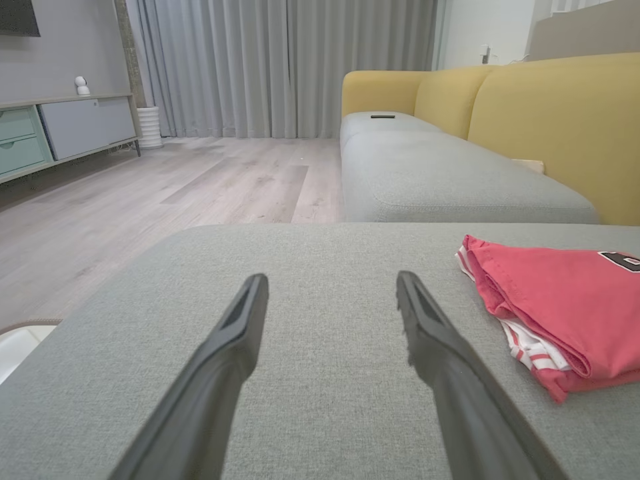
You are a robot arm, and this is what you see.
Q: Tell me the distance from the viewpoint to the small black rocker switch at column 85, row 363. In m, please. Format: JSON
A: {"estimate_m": null}
Q: Between the sofa at column 603, row 134 and the spot at column 56, row 189, which is at greater depth? Format: JSON
A: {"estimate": "spot at column 56, row 189"}
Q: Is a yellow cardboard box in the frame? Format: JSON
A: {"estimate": false}
